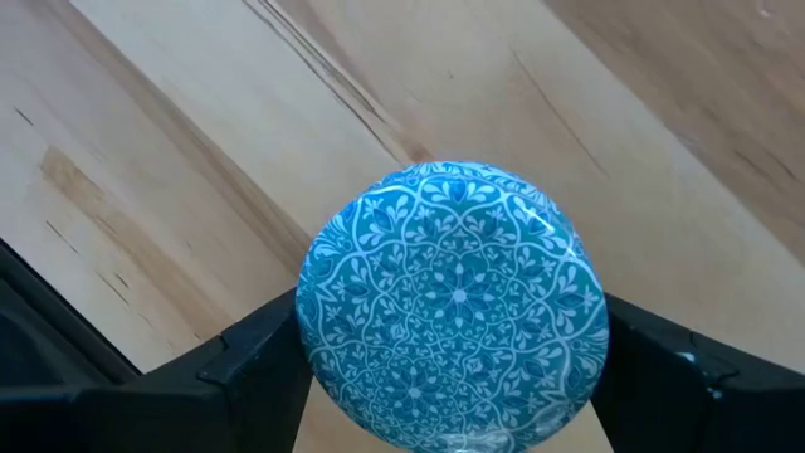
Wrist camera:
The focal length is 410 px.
- How far the fingers are from the round blue patterned tin at (455, 302)?
A) 3.6 cm B) 6.0 cm C) 10.1 cm
- A)
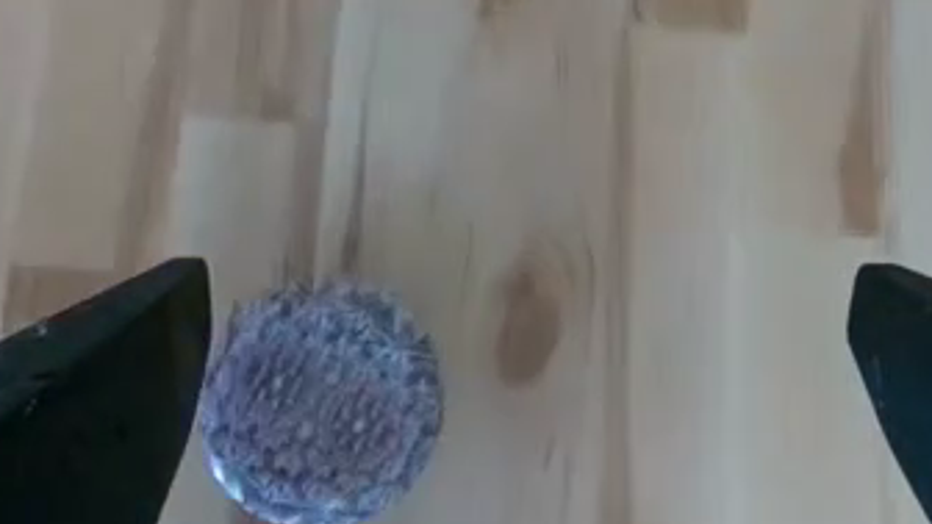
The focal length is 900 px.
- How far the fingers are from the small patterned round pot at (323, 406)?
A) 23.8 cm B) 12.8 cm
- B)
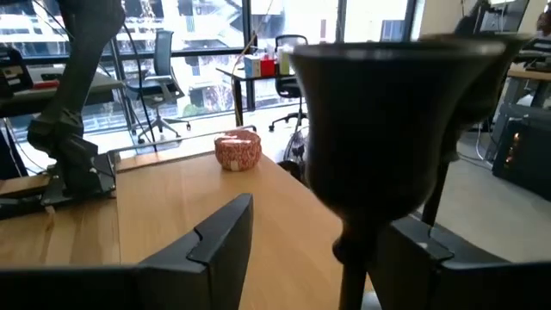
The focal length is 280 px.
- How far the fingers are from the holder cup at (392, 120)?
A) 1.4 cm B) 3.7 cm C) 6.0 cm D) 2.2 cm
- C)
